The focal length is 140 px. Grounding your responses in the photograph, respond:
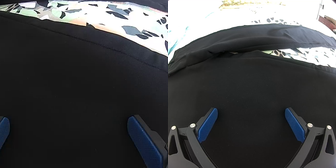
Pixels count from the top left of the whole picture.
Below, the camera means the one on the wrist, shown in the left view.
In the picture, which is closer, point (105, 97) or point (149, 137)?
point (149, 137)

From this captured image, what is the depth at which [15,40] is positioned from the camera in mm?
144

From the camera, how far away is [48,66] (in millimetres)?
132

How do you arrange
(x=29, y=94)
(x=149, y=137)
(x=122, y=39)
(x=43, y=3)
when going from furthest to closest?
(x=43, y=3)
(x=122, y=39)
(x=29, y=94)
(x=149, y=137)

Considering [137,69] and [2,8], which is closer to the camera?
[137,69]

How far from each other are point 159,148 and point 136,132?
0.031m

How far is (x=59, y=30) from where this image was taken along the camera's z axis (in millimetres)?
149

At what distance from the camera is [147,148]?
0.080 metres

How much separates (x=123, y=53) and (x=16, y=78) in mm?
112

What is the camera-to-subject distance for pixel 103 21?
16.7cm

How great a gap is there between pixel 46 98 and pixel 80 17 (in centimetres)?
11.7

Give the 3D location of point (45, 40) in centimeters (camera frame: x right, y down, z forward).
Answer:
(-4.1, -4.8, 14.2)

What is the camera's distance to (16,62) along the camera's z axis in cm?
13.3

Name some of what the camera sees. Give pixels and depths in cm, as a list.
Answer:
- bed [110, 16]: 17.3 cm

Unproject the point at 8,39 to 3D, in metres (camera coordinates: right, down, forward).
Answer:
(-0.090, -0.053, 0.144)

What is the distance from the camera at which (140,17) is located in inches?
7.01

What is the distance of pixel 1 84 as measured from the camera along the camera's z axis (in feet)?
0.408

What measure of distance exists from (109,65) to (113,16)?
0.278 feet
